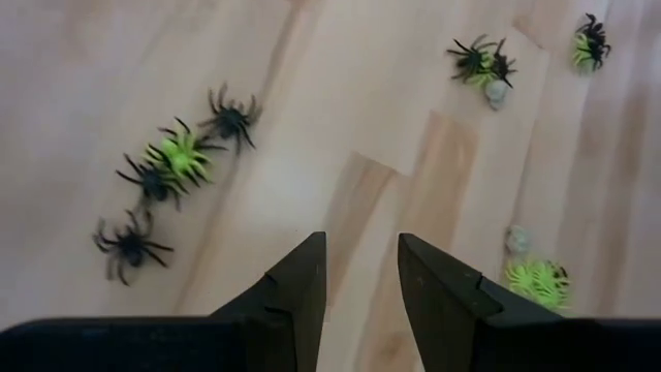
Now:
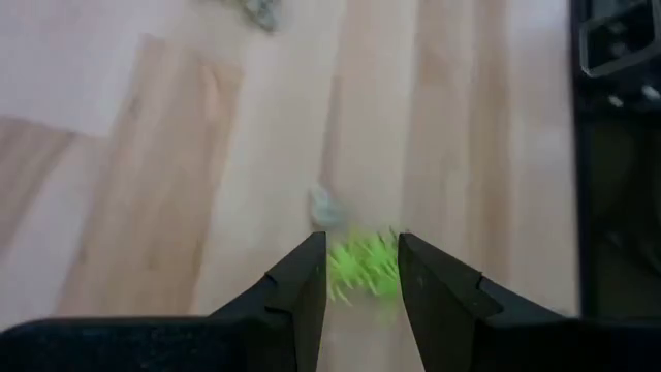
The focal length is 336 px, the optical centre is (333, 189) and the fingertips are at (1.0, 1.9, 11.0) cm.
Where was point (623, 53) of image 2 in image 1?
out of view
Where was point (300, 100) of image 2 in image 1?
[507, 162]
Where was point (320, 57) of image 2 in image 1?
[522, 131]
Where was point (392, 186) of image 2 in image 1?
[555, 231]
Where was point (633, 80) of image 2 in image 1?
out of view
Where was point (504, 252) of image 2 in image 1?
[617, 291]
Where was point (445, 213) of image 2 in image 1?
[583, 256]
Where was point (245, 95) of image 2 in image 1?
[478, 155]
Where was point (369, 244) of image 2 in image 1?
[539, 270]
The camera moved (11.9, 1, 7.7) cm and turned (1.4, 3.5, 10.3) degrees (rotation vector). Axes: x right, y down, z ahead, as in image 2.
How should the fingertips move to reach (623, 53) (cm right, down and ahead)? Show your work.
Same point in image 1: out of view, so can't triangulate
Depth ≈ 22.2 cm
Right of the camera ≈ 19.4 cm
Down from the camera ≈ -9.1 cm
From the fingertips = (right, down, depth) - fingertips = (19.4, -9.1, 22.2) - (1.0, 1.9, 11.0) = (18.4, -11.0, 11.2) cm
Is that point where the fingertips would close? no
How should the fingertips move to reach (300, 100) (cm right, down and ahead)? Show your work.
Same point in image 1: (507, 162)
Lens distortion: small
Corrected for the turn = (507, 162) rotated by (-1.4, -3.5, -10.3) degrees = (475, 143)
Parallax in x = 475 - 300 = 175 px
Pixels from centre = 475 - 333 = 142 px
Depth = (focal length · move right - pixels from centre · move ahead) / parallax = (336 · 11.9 - 142 · 7.7) / 175 = (3998.4 - 1093.4) / 175 = 2905 / 175 = 16.6 cm
Right of the camera = (x - centre x) · depth / focal length = (300 - 333) · 16.6 / 336 = -1.6 cm
Down from the camera = (y - centre y) · depth / focal length = (100 - 189) · 16.6 / 336 = -4.4 cm
From the fingertips = (right, down, depth) - fingertips = (-1.6, -4.4, 16.6) - (1.0, 1.9, 11.0) = (-2.6, -6.3, 5.6) cm
Is that point where the fingertips would close? no
